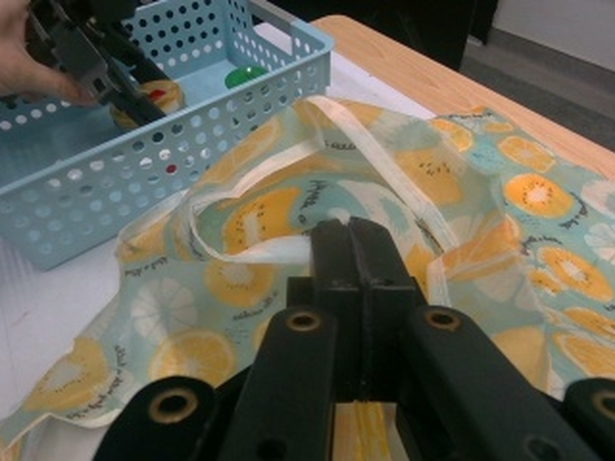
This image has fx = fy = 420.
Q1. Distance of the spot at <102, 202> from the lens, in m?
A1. I'd say 0.301 meters.

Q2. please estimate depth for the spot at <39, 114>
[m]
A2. It's about 0.429 meters away.

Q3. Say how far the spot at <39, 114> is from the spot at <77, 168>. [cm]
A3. Around 21.7 centimeters, point to point.

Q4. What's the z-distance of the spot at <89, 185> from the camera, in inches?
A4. About 11.2 inches from the camera.

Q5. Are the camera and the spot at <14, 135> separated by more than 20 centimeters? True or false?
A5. True.

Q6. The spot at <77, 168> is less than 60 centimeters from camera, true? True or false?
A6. True.

